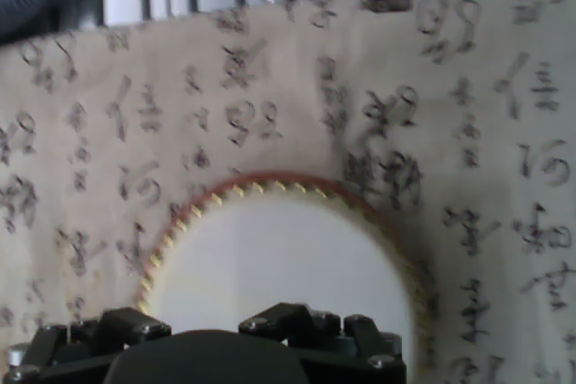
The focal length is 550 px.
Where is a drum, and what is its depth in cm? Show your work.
Position in the image: (277, 241)
Edges: (160, 239), (421, 287)
Size in pixels = sqrt((421 - 160)**2 + (287 - 239)**2) = 265 px
Real size ~ 14.8 cm
Distance = focal length * real size / size in pixels = 550 * 14.8 / 265 = 30.7 cm
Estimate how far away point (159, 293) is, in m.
0.31
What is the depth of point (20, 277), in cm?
43.5
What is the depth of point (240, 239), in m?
0.31
